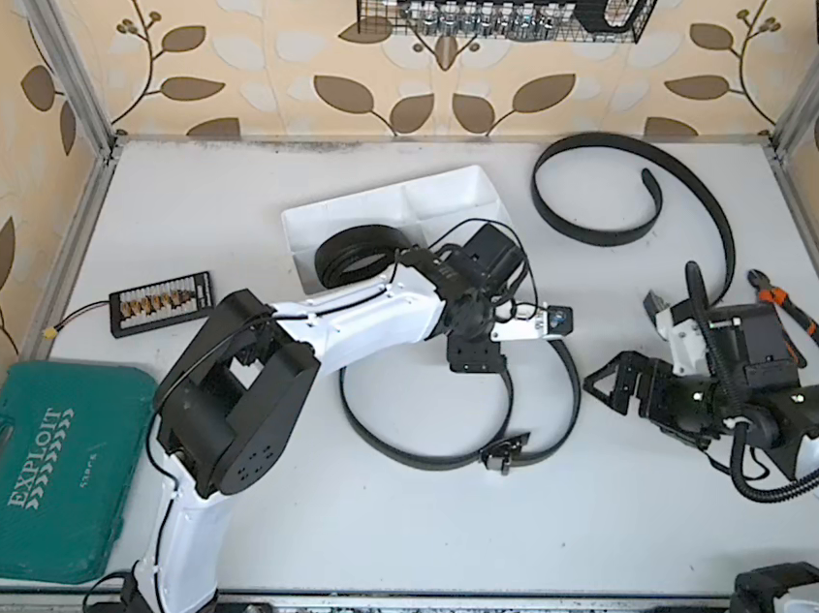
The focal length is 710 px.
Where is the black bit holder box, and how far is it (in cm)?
(186, 299), 101.5 cm
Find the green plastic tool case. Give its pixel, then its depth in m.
(54, 509), 0.803 m
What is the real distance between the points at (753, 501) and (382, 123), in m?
0.841
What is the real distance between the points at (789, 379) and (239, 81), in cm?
89.0
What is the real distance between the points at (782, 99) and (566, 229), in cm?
45.6
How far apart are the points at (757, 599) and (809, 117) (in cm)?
82.7
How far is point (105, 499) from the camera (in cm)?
80.6
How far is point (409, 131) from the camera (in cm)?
126.2
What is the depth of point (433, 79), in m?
1.171
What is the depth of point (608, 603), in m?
0.783
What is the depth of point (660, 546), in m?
0.833
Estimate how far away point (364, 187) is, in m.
1.071
